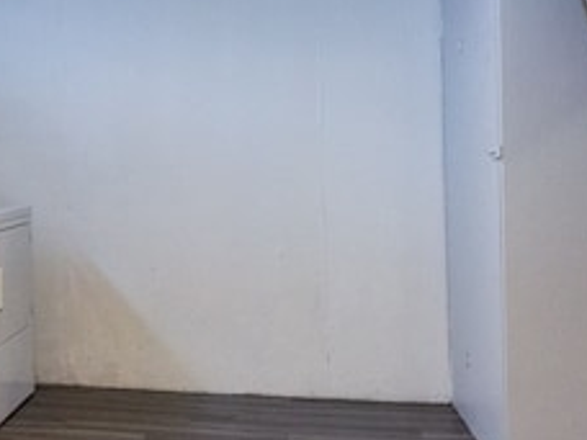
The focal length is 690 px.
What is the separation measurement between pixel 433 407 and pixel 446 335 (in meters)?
0.32

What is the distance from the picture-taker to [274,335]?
133 inches

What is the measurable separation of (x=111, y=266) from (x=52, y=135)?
2.38ft

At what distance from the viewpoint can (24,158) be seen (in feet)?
10.8

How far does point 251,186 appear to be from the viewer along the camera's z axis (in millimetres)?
3330

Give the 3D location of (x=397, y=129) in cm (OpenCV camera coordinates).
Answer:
(43, -42, 333)

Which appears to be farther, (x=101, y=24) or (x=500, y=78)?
(x=101, y=24)

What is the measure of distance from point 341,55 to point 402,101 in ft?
1.14

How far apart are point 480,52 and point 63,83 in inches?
73.8

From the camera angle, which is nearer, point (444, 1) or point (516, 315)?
point (516, 315)

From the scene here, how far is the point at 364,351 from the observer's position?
3397mm

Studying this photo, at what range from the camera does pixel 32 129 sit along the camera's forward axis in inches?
129

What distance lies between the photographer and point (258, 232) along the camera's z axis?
335cm

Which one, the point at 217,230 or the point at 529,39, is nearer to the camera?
the point at 529,39

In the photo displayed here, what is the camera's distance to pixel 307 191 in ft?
10.9

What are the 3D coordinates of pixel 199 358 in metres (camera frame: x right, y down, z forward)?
(-0.48, 0.67, 3.38)

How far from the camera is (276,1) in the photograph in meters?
3.26

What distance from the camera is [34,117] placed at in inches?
129

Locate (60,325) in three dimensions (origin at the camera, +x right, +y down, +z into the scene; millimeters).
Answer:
(-1173, 529, 3328)

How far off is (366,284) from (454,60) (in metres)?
1.05

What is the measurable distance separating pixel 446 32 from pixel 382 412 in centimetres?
169
